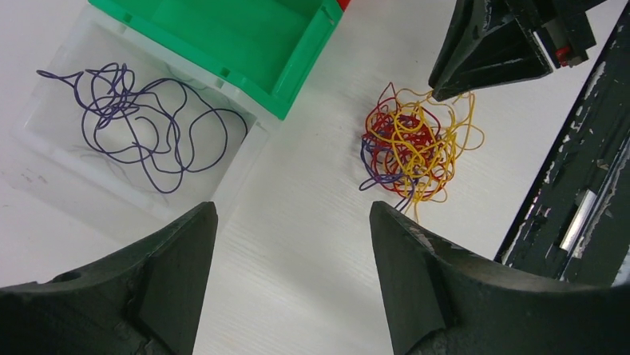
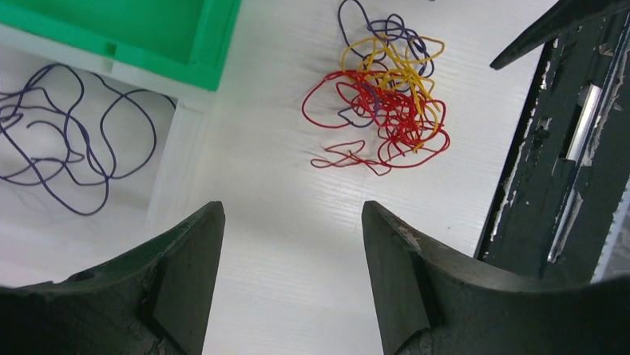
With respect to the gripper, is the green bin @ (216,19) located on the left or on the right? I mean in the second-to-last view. left
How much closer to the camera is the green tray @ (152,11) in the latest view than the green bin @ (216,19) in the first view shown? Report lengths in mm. 84 millimetres
